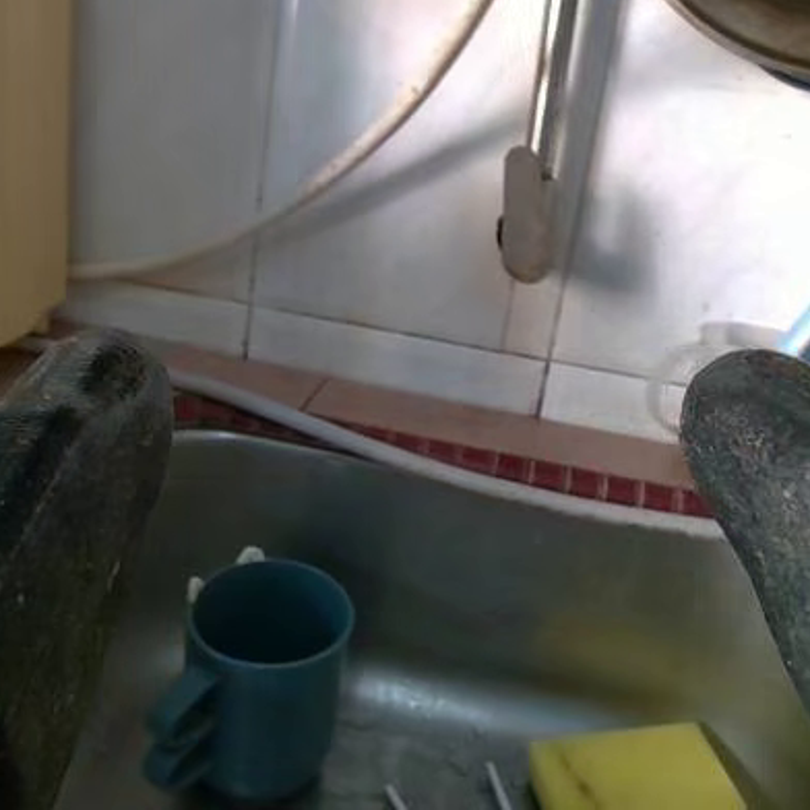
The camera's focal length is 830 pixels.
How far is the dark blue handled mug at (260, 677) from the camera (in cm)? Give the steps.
Actual size ≈ 7.6 cm
Edge pixels: (184, 663), (340, 693)
Size in pixels = √((340 - 184)² + (693 - 663)²) = 159 px
Distance = focal length × actual size / size in pixels = 830 × 7.6 / 159 = 39.7 cm
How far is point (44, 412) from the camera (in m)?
0.076
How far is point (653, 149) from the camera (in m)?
0.470
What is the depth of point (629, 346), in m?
0.499
